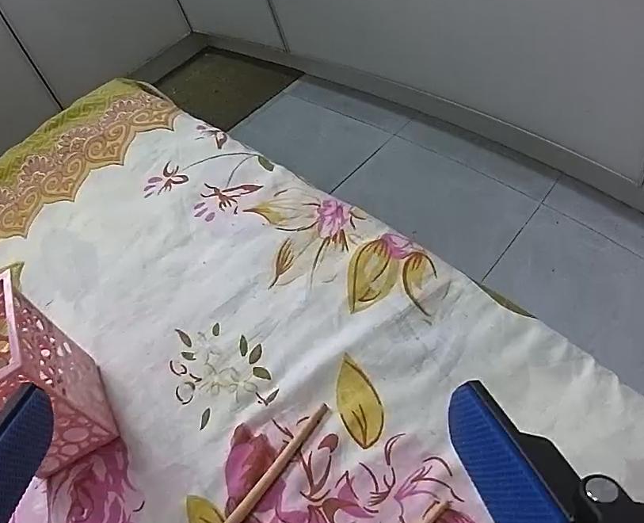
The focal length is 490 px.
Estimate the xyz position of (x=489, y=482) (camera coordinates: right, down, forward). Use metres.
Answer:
(0.038, 0.048, 0.095)

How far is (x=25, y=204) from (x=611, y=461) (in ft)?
1.792

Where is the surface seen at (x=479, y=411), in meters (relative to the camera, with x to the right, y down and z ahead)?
(0.036, 0.033, 0.103)

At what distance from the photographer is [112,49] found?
104.2 cm

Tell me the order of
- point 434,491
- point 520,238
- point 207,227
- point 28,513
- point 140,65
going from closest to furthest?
1. point 434,491
2. point 28,513
3. point 207,227
4. point 520,238
5. point 140,65

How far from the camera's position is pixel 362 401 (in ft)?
0.835

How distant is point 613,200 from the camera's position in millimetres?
665

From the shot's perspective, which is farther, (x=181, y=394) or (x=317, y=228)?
(x=317, y=228)

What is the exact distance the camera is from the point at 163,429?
0.269 m

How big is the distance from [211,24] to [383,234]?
1000 millimetres

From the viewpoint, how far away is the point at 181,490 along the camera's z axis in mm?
243

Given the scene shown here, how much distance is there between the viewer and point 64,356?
10.21 inches

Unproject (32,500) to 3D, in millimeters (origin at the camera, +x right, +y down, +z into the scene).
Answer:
(-183, 159, 250)

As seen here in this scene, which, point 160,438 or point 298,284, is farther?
point 298,284

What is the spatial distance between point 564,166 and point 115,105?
2.080 feet

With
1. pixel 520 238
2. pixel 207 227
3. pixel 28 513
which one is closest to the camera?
pixel 28 513

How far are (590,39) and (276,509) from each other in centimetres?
57.6

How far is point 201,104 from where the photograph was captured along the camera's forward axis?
1084 millimetres

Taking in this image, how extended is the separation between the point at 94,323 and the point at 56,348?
0.078m

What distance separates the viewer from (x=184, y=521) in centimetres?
23.1

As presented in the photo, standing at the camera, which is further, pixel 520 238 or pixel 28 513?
pixel 520 238

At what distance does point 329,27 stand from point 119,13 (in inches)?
22.25

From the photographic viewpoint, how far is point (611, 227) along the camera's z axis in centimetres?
64.0
